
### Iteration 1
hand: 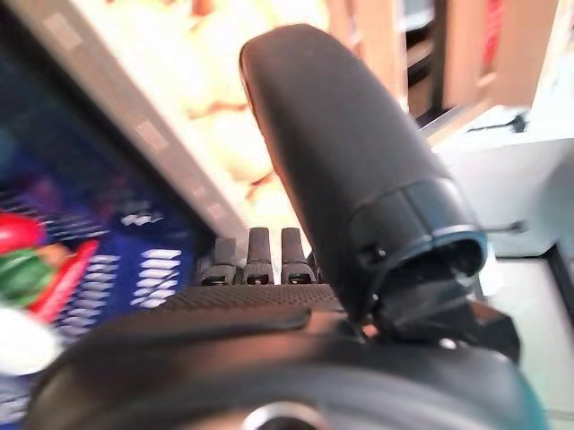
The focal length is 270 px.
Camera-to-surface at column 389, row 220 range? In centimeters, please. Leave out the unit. 4.9
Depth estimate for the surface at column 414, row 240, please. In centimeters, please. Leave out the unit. 4.8
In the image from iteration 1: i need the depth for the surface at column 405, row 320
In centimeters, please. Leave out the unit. 5.2

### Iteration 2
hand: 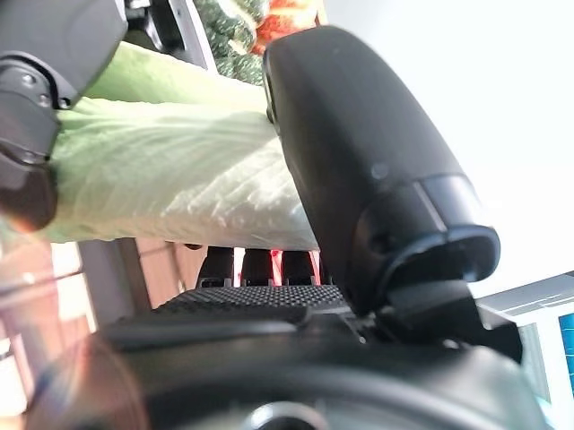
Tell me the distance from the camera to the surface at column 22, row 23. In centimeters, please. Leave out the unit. 9.3
